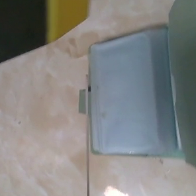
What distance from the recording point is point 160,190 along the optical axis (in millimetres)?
207

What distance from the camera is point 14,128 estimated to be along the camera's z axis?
32.4 cm

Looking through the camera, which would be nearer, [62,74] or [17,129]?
[62,74]

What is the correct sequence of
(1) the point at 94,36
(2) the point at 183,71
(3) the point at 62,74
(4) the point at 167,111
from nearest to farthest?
(2) the point at 183,71
(4) the point at 167,111
(1) the point at 94,36
(3) the point at 62,74

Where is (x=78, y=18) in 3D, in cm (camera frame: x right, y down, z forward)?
(-1.2, -4.6, 15.7)

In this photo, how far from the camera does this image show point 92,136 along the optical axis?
0.23 metres

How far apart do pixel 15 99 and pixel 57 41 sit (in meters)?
0.10

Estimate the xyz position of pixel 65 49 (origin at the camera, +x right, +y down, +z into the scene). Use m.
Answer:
(-0.035, -0.051, 0.280)

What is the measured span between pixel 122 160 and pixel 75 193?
0.223 feet

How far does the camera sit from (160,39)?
8.11 inches

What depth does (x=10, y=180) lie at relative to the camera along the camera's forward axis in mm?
324

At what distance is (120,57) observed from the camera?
8.79 inches

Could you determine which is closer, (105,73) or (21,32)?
(21,32)

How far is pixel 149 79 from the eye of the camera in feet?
0.68

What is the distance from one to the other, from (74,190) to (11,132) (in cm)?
12.1

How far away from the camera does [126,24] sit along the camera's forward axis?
23.7 cm

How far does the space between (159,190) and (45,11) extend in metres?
0.16

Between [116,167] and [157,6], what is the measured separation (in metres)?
0.14

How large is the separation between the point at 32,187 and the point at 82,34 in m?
0.18

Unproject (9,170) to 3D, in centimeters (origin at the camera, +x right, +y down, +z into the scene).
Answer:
(-11.4, 9.3, 32.5)

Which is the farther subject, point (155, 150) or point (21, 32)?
point (155, 150)

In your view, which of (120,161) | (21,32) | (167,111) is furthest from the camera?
(120,161)

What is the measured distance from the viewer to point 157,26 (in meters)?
0.22
